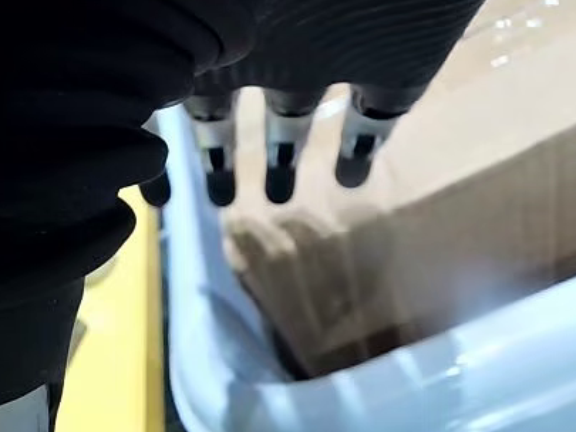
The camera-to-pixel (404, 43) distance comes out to 90 millimetres.
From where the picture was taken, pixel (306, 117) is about 126 millimetres away.
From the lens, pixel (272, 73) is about 96 millimetres away.
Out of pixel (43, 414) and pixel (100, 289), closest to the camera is pixel (43, 414).
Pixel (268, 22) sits 80 millimetres from the camera.
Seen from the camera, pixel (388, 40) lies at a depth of 89 millimetres.
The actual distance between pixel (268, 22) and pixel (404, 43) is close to 28 millimetres.
